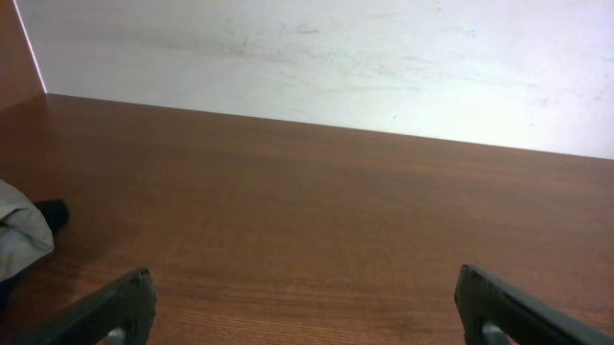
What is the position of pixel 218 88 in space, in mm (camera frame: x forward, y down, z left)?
(600, -164, 173)

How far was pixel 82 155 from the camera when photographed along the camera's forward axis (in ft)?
1.469

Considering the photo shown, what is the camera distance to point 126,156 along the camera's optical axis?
0.457 meters

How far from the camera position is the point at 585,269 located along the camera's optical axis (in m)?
0.351

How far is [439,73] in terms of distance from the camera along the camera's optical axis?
1.829 ft

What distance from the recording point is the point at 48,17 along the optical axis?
55.4 centimetres

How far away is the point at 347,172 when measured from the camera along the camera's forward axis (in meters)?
0.479

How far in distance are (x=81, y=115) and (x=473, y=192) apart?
678 mm

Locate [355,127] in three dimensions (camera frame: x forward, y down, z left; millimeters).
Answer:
(626, -91, -95)

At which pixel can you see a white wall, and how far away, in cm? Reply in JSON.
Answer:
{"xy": [336, 57], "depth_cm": 55.5}

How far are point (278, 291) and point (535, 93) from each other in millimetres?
584

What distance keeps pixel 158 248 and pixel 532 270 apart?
1.321 feet

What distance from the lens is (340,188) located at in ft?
1.447

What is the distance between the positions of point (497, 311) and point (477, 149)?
600 mm

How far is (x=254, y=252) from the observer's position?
324 mm

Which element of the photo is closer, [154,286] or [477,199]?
[154,286]
